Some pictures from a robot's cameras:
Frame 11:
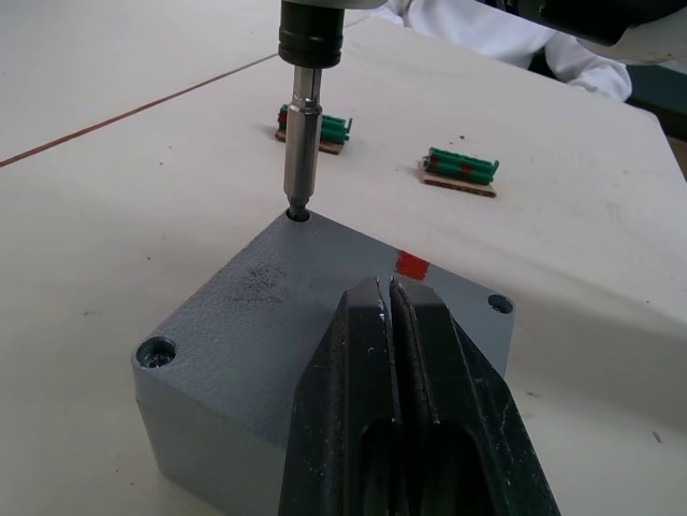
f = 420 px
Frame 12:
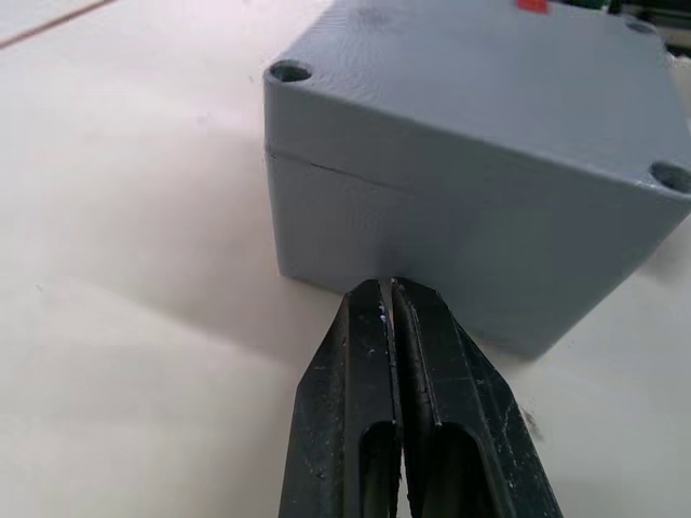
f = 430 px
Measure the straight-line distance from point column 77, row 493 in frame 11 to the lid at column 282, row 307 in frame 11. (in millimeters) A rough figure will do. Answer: 75
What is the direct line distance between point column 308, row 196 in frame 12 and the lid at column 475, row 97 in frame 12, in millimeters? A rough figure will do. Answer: 37
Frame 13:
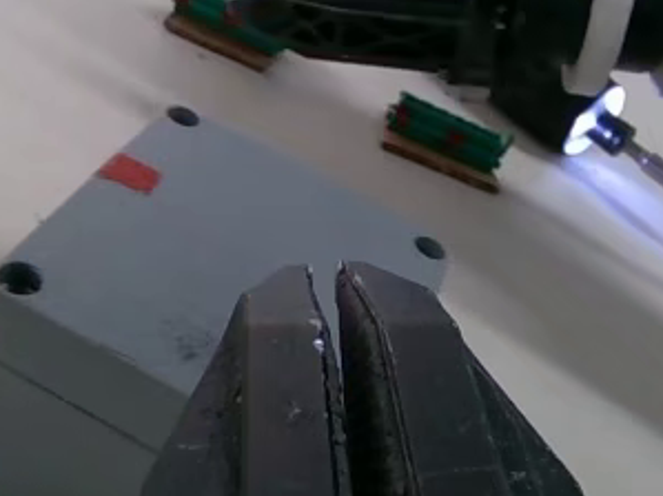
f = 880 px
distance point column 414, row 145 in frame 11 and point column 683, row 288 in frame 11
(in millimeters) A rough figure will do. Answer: 196
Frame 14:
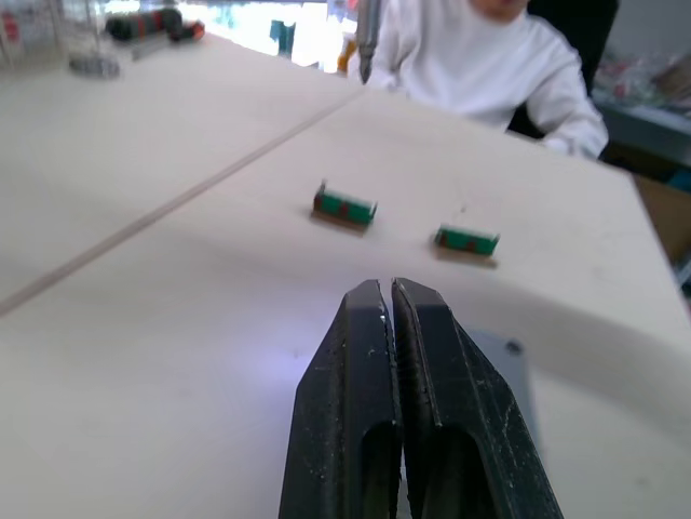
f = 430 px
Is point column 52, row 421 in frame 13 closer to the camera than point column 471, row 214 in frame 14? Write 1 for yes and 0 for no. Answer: 1
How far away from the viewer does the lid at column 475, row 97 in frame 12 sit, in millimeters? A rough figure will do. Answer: 74
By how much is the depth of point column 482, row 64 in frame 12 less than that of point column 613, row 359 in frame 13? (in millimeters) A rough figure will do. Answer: 215
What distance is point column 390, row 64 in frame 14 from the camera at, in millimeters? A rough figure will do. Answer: 954
